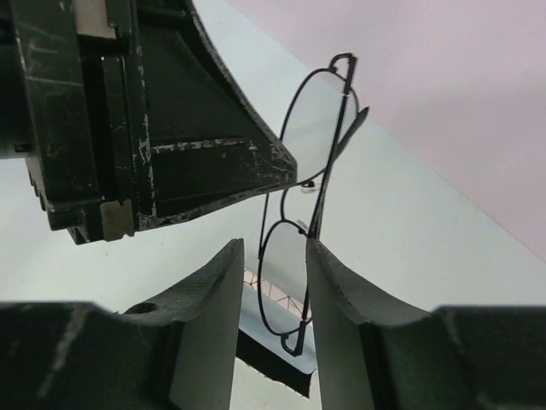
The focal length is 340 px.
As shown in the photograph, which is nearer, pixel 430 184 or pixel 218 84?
pixel 218 84

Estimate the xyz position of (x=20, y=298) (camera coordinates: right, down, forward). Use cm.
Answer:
(-31.0, 11.0, 40.0)

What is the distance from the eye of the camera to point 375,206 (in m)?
0.550

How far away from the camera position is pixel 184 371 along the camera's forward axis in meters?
0.060

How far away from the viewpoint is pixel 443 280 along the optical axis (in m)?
0.523

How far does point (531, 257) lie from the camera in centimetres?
57.3

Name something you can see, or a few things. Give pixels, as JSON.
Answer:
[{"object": "glasses", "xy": [311, 124]}]

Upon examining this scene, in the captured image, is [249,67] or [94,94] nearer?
[94,94]

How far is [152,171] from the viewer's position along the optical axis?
0.096 m

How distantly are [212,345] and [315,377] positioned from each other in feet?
1.322

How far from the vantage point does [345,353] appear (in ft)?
0.223

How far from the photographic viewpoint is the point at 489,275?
543mm

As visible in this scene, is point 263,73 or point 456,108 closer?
point 456,108

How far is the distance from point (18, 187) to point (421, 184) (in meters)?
0.621

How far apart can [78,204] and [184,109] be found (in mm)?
50

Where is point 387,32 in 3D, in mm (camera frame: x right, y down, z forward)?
(165, -260, 493)

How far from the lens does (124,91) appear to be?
0.273 feet

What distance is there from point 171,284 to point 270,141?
0.354 meters
